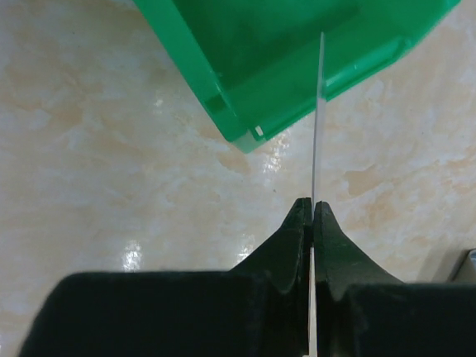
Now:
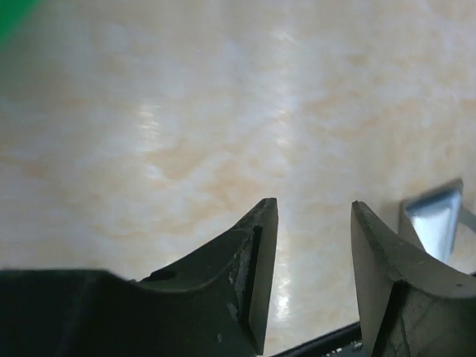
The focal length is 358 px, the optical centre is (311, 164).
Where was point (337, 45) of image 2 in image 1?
out of view
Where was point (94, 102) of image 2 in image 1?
[342, 130]
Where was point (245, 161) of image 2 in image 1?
[398, 194]
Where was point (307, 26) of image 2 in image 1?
[475, 110]
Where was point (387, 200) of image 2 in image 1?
[460, 246]
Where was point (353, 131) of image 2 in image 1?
[465, 189]
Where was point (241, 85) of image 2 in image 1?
[423, 140]
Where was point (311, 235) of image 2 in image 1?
[406, 260]
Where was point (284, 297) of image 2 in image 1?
hidden
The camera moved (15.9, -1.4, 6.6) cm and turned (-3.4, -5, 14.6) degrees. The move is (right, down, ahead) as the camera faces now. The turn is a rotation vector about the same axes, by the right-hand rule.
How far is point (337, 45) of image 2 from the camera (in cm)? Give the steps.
In image 1: out of view, so can't triangulate
Depth by eye ≈ 25.3 cm
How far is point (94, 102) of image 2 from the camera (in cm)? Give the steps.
In image 1: (342, 130)
Lens distortion: small
With the camera's turn undone = (342, 130) rotated by (3.4, 5, -14.6) degrees = (361, 97)
Shift in x = 361 − 94 = 267 px
Pixels from centre = 361 − 311 = 50 px
Depth = (focal length × move right − pixels from centre × move ahead) ÷ shift = (358 × 15.9 − 50 × 6.6) ÷ 267 = (5692.2 − 330) ÷ 267 = 5362.2 ÷ 267 = 20.1 cm
